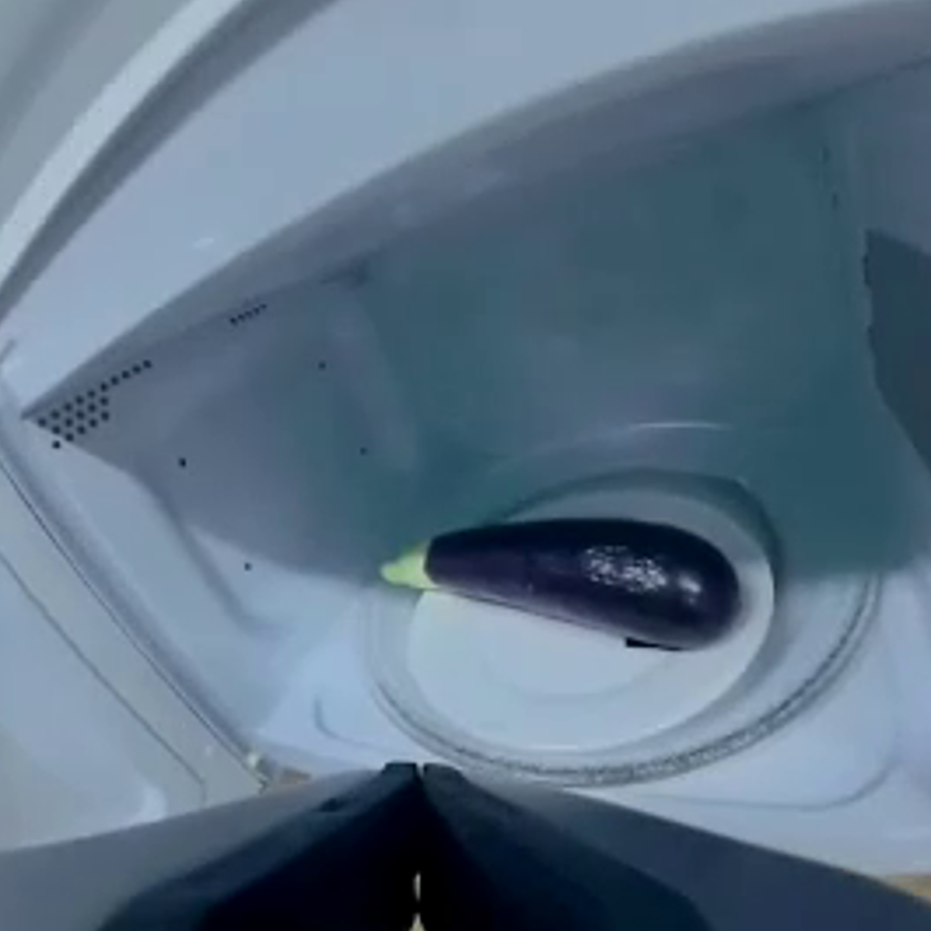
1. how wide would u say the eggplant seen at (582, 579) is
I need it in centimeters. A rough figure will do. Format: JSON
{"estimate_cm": 4}
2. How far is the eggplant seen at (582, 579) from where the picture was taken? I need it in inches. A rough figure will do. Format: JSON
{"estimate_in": 8}
